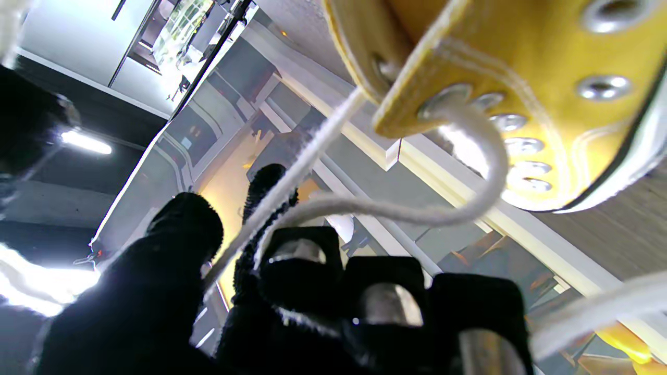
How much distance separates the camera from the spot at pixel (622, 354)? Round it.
Somewhere near 29 cm.
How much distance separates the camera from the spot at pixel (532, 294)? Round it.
Somewhere near 34 cm.
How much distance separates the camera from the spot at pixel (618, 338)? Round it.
Somewhere near 29 cm.
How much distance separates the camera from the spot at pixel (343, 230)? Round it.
Somewhere near 51 cm.
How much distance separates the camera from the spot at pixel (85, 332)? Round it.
Somewhere near 5 cm.
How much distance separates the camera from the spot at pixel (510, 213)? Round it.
Somewhere near 35 cm.
